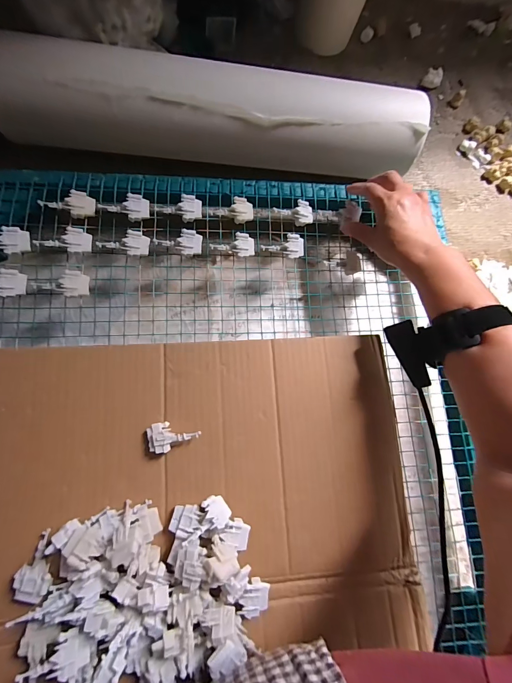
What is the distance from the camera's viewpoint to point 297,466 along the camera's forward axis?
0.351 m

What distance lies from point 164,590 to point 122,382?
19.3cm

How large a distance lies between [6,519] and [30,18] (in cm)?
56.0

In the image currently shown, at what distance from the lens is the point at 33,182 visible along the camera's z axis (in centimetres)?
35.6

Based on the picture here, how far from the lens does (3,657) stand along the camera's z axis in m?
0.280

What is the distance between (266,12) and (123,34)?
0.269 m

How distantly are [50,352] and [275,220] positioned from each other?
0.985 ft

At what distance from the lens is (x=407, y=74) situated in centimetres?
56.4

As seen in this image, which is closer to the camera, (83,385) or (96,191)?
(83,385)

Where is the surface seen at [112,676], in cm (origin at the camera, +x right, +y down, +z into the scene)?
(-12.0, 27.8, 27.2)

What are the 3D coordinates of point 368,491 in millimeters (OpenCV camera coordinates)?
(120, 160, 353)

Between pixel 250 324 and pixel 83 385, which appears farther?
pixel 250 324

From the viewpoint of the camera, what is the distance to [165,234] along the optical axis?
378 millimetres

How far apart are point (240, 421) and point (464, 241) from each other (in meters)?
0.470

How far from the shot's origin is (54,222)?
351 mm

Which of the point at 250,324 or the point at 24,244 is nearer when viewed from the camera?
the point at 24,244

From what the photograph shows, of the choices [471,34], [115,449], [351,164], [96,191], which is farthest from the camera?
[471,34]

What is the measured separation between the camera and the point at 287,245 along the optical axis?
1.262 feet

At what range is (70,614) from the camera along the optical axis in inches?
10.38

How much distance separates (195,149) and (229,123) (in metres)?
0.055

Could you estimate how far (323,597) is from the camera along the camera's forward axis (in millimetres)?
336

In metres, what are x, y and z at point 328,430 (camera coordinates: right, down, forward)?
(0.080, 0.099, 0.361)

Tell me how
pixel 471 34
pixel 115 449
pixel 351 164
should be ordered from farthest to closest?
1. pixel 471 34
2. pixel 351 164
3. pixel 115 449
